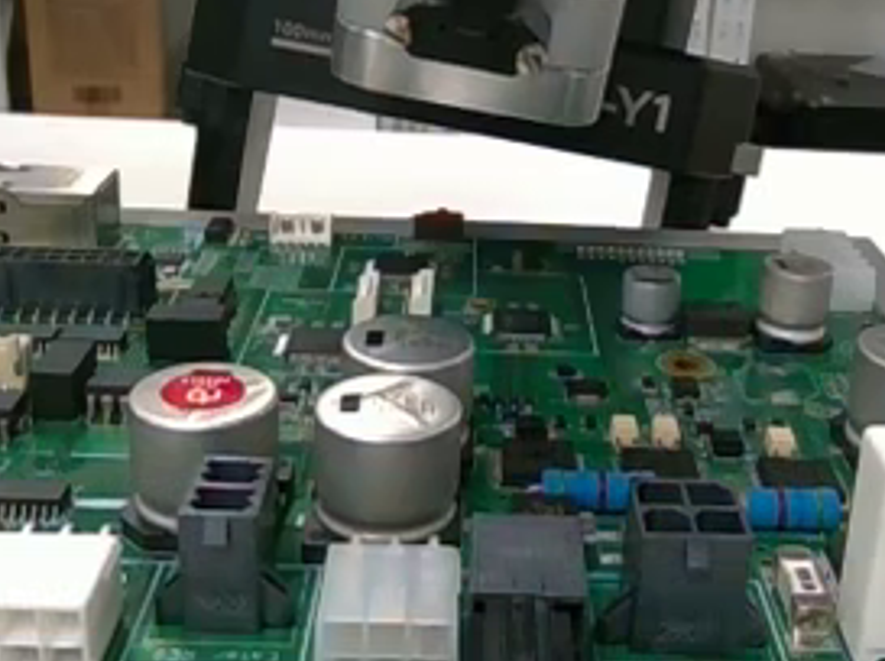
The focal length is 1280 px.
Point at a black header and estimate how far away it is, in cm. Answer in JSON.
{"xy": [523, 571], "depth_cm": 13.3}
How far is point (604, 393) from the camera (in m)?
0.21
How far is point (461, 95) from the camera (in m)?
0.18
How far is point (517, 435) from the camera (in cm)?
19.3
